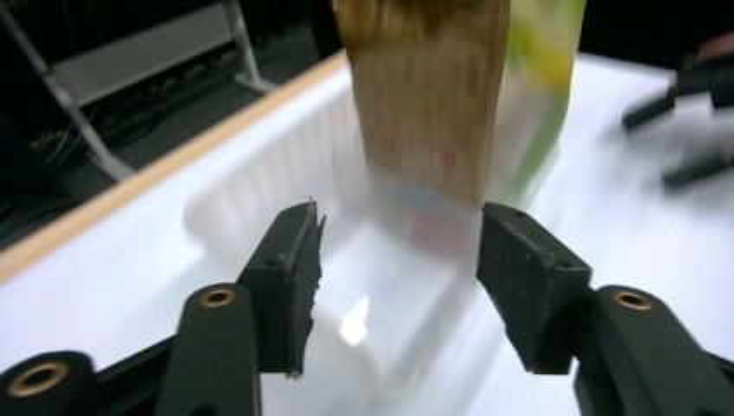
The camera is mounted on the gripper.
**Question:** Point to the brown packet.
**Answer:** (428, 96)

